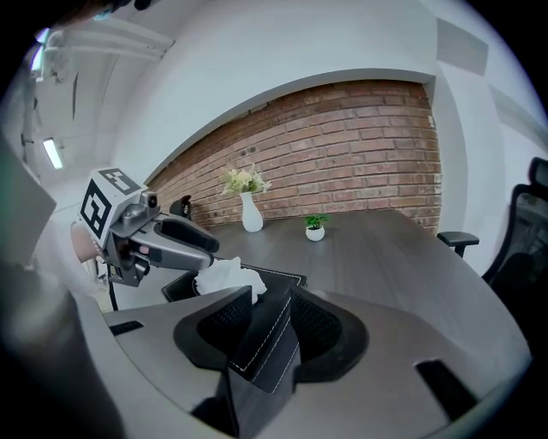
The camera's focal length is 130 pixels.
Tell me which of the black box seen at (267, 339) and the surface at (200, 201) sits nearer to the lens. black box seen at (267, 339)
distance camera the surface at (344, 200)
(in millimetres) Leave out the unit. 630
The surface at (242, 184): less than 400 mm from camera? no
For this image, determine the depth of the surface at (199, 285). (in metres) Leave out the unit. 0.168
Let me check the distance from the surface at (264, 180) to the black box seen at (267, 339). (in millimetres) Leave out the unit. 764
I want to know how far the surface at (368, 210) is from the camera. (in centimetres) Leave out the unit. 58.3
